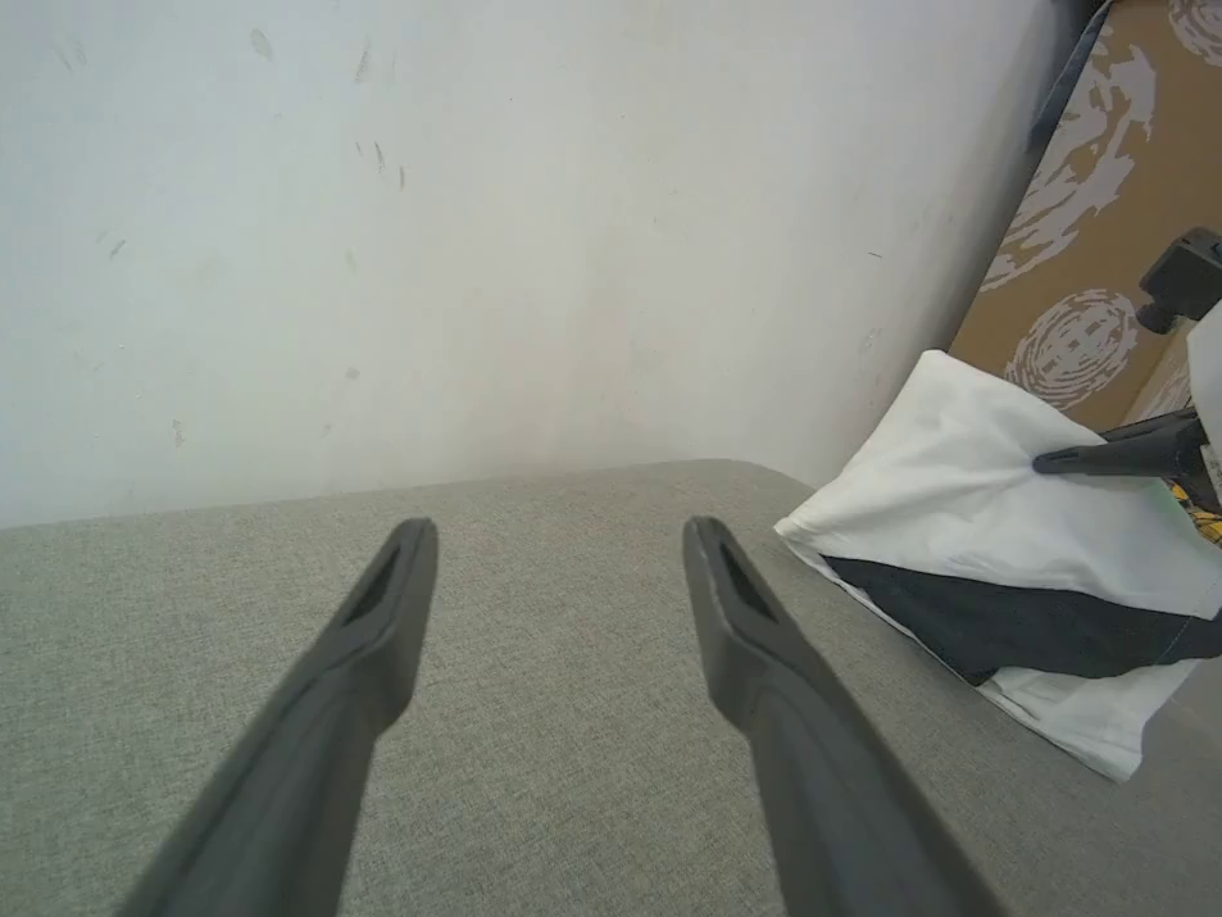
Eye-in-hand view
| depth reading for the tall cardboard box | 69 centimetres |
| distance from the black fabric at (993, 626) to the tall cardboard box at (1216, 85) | 80 centimetres |
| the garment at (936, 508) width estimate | 13 centimetres |
